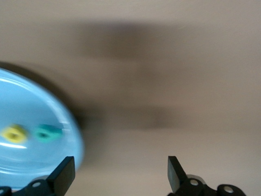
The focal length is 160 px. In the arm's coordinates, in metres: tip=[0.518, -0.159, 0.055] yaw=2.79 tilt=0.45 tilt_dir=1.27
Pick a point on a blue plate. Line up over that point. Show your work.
Blue plate: pixel (24, 102)
Going straight down, the gripper lands at: (122, 122)
Gap right in the picture: about -0.119 m
Gap up in the picture: about 0.039 m
Picture right, in the arm's axes = (cos(yaw), sin(yaw)) = (cos(2.79), sin(2.79)) = (-0.939, 0.344)
Picture up, in the arm's axes = (-sin(yaw), cos(yaw)) = (-0.344, -0.939)
Move = gap right * picture right + gap up * picture up = -0.119 * (-0.939, 0.344) + 0.039 * (-0.344, -0.939) = (0.098, -0.078) m
New position = tip + move = (0.518, -0.159) + (0.098, -0.078) = (0.616, -0.237) m
Length of the move = sqrt(0.098^2 + (-0.078)^2) = 0.125 m
Lined up before the move (within 0.02 m)? 0.125 >= 0.02, so no
